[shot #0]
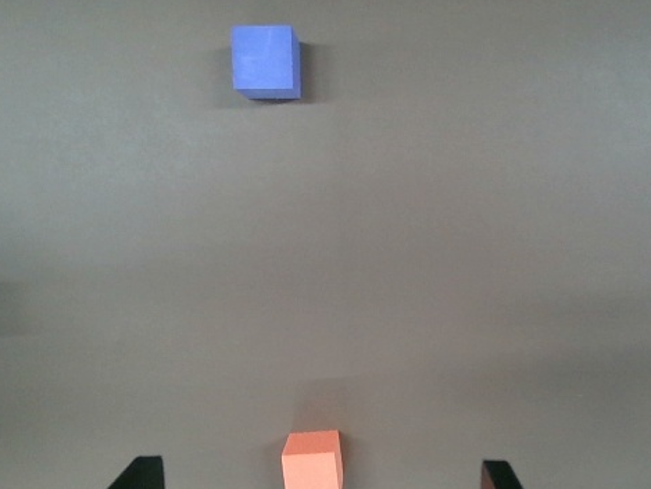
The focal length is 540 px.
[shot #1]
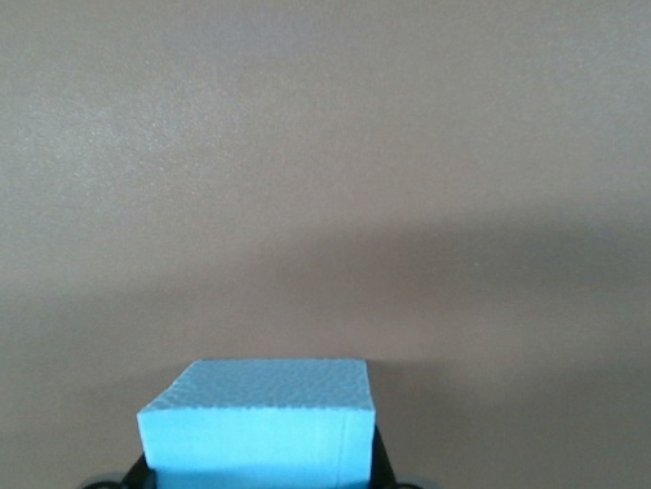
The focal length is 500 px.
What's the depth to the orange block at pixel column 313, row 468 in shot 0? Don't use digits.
Fifty-nine centimetres.

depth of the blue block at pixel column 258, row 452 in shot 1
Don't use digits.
Twelve centimetres.

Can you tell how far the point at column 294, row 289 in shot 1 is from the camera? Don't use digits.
Seventeen centimetres.

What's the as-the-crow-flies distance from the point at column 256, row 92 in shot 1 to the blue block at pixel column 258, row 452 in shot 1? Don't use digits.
Eleven centimetres.

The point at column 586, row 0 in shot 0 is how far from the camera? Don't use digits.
Fifty-seven centimetres.

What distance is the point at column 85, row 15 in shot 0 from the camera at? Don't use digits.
Sixty-one centimetres.

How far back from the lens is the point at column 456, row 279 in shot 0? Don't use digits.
Sixty-one centimetres.

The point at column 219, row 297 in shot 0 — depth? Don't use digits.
Sixty-three centimetres.

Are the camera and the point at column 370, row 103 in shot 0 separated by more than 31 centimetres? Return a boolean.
True

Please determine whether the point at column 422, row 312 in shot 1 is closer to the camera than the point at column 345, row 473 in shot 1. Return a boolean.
False

